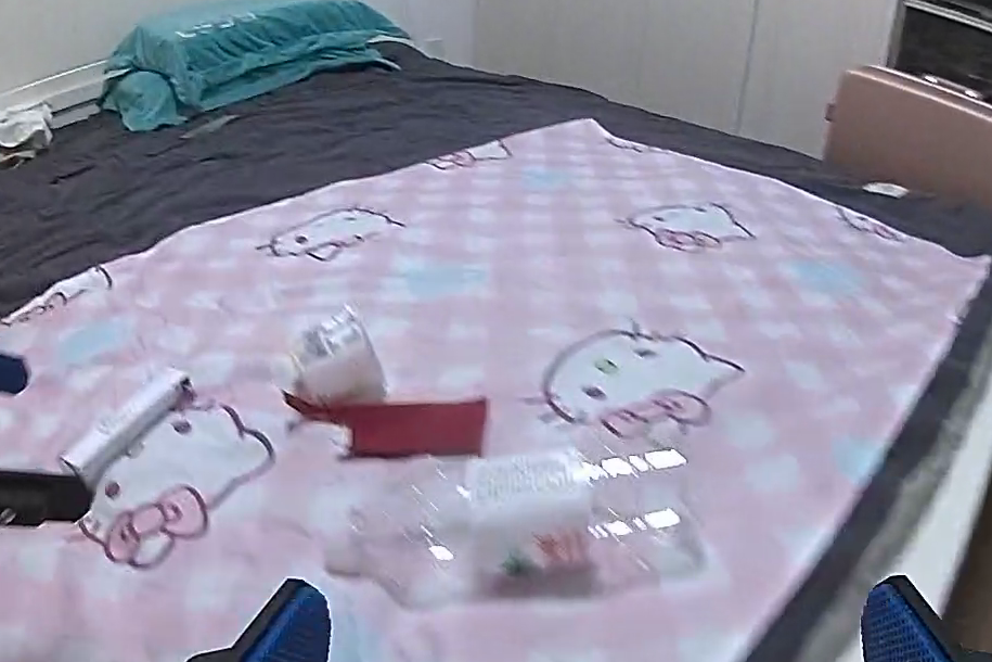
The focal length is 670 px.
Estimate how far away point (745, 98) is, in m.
1.816
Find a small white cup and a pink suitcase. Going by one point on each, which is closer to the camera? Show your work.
Small white cup: pixel (335, 355), depth ≈ 43.7 cm
Pink suitcase: pixel (935, 132), depth ≈ 110.1 cm
Comparison: 43.7 < 110.1
Closer: small white cup
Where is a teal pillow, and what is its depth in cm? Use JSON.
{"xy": [252, 40], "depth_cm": 128.4}
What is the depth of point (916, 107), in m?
1.103
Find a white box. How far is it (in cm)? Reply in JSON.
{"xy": [127, 420], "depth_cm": 39.4}
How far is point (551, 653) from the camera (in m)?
0.299
